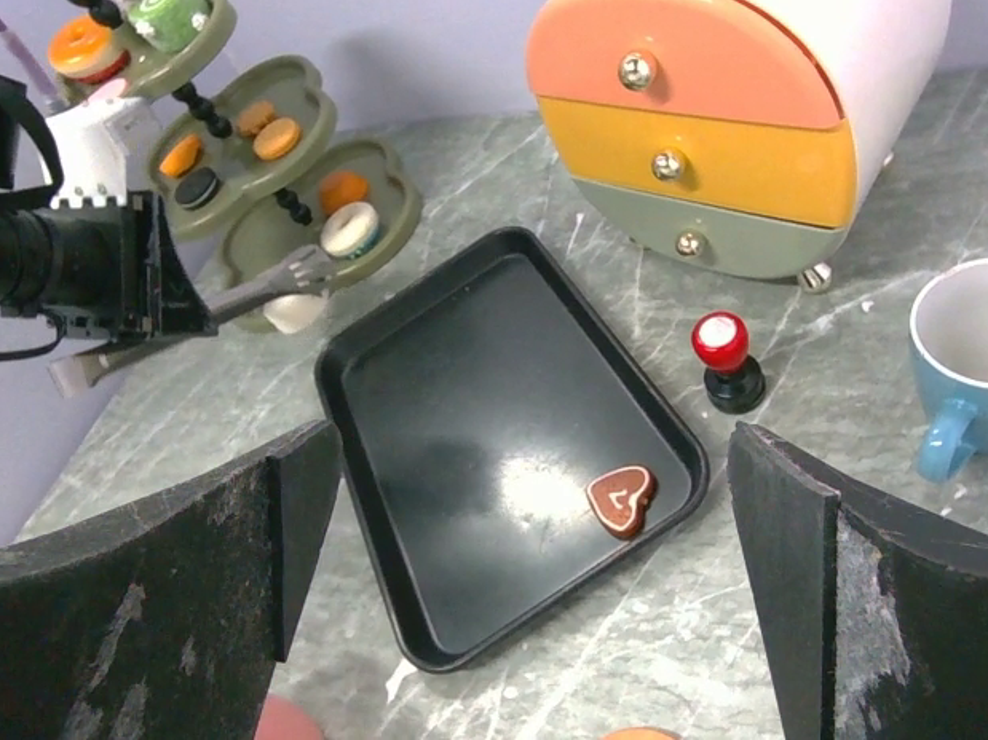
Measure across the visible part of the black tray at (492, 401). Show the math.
True size ≈ 24.1 cm
Edges: (363, 523), (625, 350)
Size in pixels = √((625 − 363)² + (523 − 350)²) = 314 px
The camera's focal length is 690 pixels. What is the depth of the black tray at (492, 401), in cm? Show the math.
Distance from the camera = focal length × true size ÷ size in pixels = 690 × 24.1 ÷ 314 = 53.0 cm
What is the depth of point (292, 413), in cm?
65.2
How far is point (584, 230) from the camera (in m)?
0.646
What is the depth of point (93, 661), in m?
0.071
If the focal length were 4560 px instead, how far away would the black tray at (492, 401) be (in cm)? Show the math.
Distance from the camera = focal length × true size ÷ size in pixels = 4560 × 24.1 ÷ 314 = 350.0 cm
